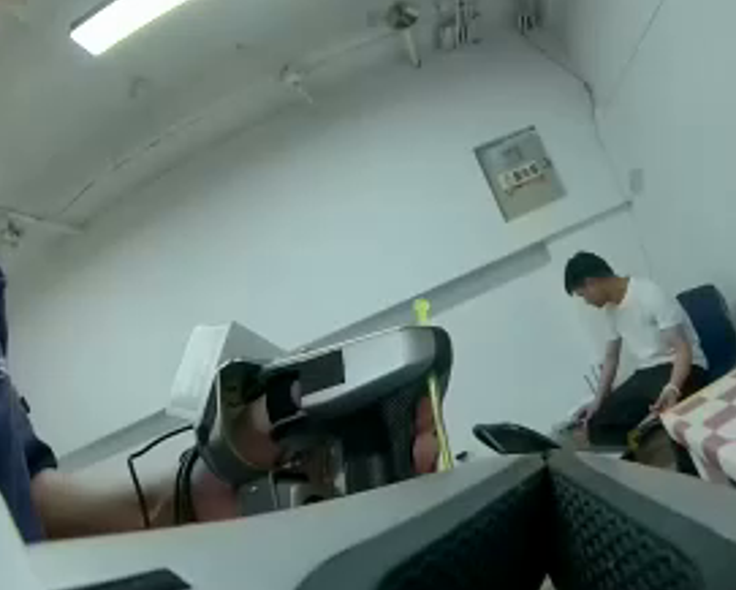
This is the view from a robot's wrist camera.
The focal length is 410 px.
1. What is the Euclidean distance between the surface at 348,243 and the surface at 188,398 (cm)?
263 centimetres
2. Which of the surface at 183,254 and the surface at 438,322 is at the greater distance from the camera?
The surface at 183,254
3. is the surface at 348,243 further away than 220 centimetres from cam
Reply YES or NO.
YES
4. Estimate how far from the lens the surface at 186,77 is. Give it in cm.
273 centimetres
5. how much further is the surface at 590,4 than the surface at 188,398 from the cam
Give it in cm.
154 centimetres
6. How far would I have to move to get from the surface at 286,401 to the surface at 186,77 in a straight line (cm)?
315 centimetres
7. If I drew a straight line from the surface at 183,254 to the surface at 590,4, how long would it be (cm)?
330 centimetres
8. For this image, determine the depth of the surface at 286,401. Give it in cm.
24 centimetres
